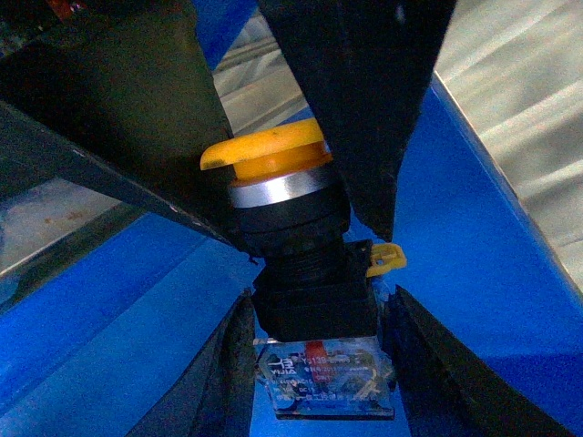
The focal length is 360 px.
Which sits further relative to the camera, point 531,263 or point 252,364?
point 531,263

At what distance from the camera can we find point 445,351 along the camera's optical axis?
0.242 ft

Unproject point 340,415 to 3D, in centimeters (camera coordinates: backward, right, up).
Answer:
(-9.3, 1.2, -5.0)

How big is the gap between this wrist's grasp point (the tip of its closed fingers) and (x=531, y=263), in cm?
30.3

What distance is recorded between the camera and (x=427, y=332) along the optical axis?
0.078m

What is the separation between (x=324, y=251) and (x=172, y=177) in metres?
0.037

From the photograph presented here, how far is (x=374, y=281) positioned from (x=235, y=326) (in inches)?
1.41

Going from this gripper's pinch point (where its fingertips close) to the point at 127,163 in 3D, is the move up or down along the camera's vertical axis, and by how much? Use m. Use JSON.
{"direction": "up", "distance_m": 0.035}

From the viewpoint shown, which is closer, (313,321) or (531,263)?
(313,321)

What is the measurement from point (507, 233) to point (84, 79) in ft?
1.122

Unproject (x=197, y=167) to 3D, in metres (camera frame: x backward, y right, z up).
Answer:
(-0.083, -0.022, 0.013)

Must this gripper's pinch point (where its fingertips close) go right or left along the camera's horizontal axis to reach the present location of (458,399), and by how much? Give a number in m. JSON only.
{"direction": "right", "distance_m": 0.022}

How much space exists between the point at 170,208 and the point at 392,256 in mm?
58

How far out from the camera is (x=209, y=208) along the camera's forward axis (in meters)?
0.085

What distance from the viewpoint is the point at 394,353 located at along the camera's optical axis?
0.287 ft

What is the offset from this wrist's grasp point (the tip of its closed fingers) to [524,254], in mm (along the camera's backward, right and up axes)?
(-221, 199, -5)

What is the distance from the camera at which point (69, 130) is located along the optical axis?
66 millimetres

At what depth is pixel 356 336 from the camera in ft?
0.271

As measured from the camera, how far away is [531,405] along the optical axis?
62mm

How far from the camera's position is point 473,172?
0.307 metres

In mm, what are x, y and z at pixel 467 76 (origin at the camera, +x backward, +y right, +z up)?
(-767, 375, 312)

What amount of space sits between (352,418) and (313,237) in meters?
0.050

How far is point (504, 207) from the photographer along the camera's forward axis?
30.9cm

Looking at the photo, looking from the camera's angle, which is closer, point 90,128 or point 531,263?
point 90,128
